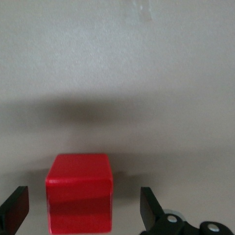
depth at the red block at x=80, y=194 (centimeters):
14.0
